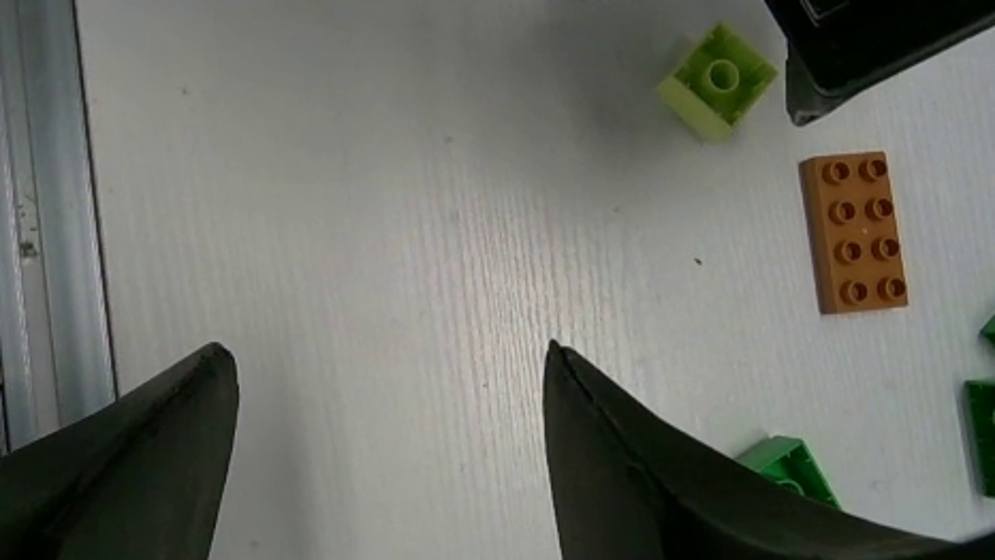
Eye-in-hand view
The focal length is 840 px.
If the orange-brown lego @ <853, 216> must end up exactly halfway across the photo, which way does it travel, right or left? left
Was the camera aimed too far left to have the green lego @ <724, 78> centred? yes
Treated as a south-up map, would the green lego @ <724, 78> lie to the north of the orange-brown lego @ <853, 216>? no
